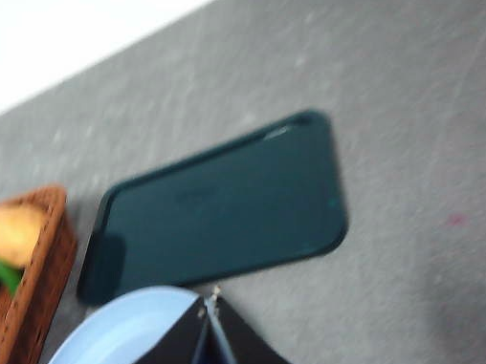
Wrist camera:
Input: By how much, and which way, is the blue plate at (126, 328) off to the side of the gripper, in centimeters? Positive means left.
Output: +6.9
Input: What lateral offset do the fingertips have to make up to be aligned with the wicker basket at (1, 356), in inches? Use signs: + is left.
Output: +6.6
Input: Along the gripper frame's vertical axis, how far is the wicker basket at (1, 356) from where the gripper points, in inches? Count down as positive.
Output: +6.0
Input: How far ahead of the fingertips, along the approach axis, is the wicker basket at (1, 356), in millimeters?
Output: 181
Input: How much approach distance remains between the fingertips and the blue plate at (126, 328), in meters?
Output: 0.199
